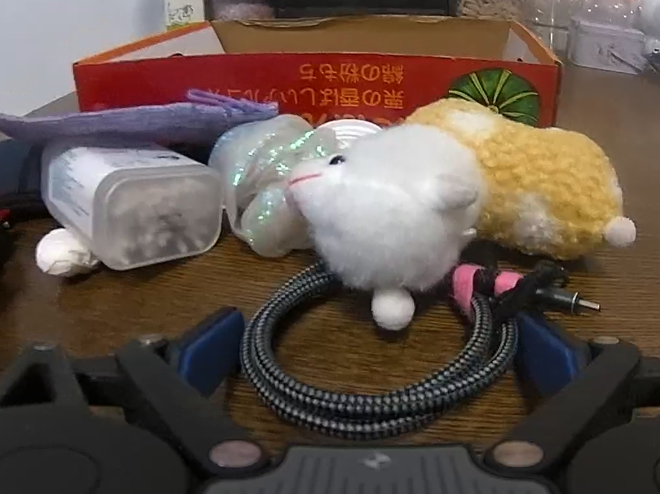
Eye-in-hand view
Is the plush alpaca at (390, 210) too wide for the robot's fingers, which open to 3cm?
Yes
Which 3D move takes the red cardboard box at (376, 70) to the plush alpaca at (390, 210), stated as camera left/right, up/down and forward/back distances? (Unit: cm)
0.5cm to the right, then 7.6cm down, then 12.2cm back
